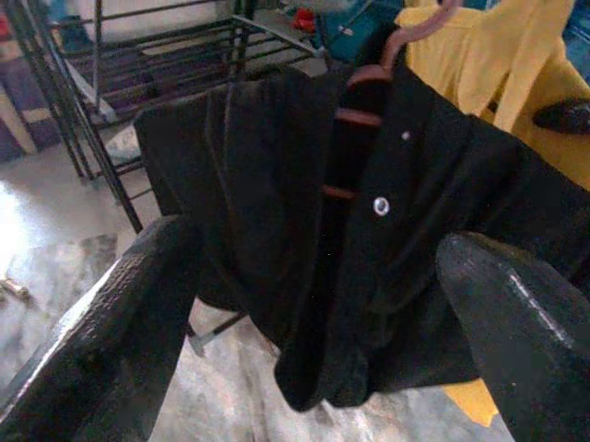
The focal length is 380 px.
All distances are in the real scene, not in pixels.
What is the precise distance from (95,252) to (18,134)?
50.6cm

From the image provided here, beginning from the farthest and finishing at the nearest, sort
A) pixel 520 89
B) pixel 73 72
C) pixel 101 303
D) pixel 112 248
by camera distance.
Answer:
pixel 112 248 > pixel 73 72 > pixel 520 89 > pixel 101 303

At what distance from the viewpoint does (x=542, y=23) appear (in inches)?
11.98

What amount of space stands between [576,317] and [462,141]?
20.2 centimetres

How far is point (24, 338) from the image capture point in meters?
0.80

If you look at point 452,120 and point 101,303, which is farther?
point 452,120

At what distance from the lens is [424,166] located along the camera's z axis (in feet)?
0.82

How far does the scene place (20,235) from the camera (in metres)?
0.99

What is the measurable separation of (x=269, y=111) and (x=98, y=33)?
27.2 cm

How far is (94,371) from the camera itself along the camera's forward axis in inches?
2.21

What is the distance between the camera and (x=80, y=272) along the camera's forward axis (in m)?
0.92

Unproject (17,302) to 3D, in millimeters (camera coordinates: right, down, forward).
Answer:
(-649, 188, 860)

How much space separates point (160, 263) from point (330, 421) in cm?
78.1

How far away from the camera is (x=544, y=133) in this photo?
0.34 meters

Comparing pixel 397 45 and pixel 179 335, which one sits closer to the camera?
pixel 179 335

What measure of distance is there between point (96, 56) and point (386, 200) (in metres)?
0.39

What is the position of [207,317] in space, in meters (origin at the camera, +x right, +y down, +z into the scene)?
(-0.212, 0.224, 0.875)

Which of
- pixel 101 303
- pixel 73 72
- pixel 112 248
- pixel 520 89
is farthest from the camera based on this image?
pixel 112 248

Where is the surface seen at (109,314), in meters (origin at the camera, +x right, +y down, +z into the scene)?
(-0.031, 0.015, 0.061)

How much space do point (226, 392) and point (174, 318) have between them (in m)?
0.77

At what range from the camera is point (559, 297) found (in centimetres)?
6.6

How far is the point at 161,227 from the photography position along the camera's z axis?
8.3cm

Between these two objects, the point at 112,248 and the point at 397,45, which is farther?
the point at 112,248
